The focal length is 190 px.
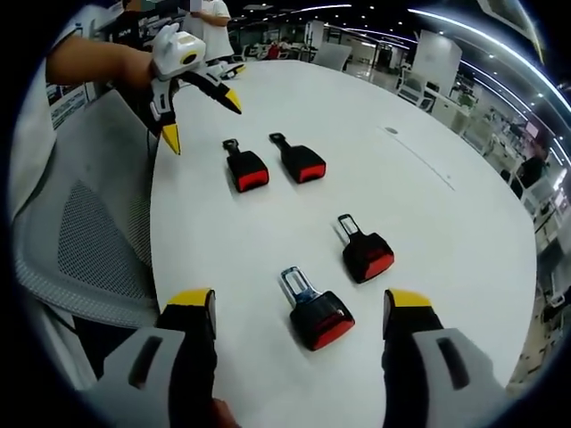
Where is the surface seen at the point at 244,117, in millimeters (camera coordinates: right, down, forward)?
(-125, -258, 453)

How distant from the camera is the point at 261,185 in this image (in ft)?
0.927

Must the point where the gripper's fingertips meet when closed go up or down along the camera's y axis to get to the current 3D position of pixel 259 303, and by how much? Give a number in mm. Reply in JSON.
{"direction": "down", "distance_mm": 30}

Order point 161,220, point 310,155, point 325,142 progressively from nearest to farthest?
point 161,220, point 310,155, point 325,142

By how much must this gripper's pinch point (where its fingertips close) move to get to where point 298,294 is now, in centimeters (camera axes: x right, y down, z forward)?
(0.3, 2.2, 5.8)

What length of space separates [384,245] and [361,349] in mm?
119

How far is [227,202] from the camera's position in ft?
0.845

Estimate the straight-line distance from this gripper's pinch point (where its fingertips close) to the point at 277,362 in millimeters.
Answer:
82

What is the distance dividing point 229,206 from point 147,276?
0.499 ft

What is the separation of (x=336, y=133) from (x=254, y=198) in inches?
11.00

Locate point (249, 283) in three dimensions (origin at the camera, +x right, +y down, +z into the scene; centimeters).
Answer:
(-4.5, 7.5, 18.9)

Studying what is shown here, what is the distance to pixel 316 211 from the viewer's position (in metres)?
0.259

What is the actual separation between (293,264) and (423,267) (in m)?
0.181

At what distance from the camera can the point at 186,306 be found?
6.7cm

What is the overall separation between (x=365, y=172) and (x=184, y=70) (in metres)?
0.358

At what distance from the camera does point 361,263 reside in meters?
0.190

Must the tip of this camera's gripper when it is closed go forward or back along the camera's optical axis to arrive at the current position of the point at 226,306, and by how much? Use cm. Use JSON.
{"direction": "forward", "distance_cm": 4.5}

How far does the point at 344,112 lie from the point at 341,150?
245mm

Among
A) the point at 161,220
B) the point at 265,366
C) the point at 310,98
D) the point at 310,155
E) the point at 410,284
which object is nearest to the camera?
the point at 265,366

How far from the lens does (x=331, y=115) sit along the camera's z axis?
49.1 cm

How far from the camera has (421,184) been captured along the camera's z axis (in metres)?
0.331

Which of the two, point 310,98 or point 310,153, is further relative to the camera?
point 310,98

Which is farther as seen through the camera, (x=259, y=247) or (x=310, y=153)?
(x=310, y=153)

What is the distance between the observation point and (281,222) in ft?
0.797

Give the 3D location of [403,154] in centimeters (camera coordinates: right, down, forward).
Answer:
(28.0, -14.7, 40.0)

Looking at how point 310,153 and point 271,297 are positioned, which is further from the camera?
point 310,153

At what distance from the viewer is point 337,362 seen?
0.457ft
